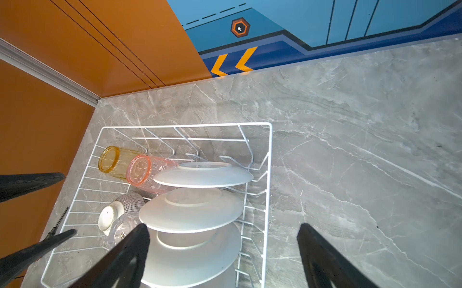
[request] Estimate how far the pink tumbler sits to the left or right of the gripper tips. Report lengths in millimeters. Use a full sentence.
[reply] With respect to the gripper tips, the lateral displacement of the pink tumbler is 159 mm left.
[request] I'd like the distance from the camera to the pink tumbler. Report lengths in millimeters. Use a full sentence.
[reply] Relative to the camera, the pink tumbler sits at a depth of 334 mm.
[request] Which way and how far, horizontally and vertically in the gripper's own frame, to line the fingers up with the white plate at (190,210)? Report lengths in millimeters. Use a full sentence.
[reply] The in-plane displacement from the gripper axis to the white plate at (190,210) amounts to 50 mm left and 107 mm down.
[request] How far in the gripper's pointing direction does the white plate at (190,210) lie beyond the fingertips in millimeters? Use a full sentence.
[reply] Along the gripper's pointing direction, the white plate at (190,210) lies ahead of the fingertips by 107 mm.
